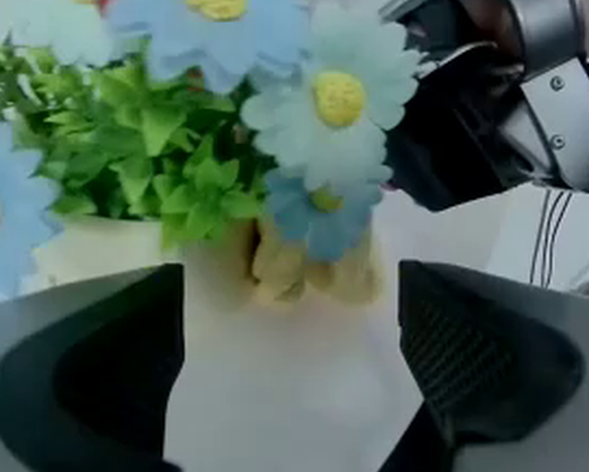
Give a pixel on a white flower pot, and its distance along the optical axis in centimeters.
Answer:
[272, 401], 16.2 centimeters

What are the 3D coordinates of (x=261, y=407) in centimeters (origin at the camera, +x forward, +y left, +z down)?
(15.8, 1.5, 8.1)

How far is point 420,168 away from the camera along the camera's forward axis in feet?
0.52

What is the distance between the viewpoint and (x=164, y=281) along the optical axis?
3.50 inches

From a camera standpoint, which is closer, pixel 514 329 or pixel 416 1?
pixel 514 329

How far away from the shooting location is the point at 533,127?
103 millimetres

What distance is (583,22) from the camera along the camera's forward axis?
73 mm

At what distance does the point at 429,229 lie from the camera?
255mm

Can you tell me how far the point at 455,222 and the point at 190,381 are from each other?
224 mm

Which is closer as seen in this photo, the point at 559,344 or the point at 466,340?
the point at 559,344

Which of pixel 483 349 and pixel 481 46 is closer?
pixel 483 349

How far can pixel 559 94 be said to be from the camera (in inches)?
3.61

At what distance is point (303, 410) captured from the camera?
0.532 feet

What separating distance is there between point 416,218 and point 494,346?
20.9cm

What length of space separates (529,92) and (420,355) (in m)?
0.10

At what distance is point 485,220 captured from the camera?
0.28m

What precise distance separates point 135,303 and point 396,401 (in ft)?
0.49

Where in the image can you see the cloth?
(305,268)

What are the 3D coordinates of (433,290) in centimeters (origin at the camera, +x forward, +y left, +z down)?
(8.2, -3.4, 1.5)
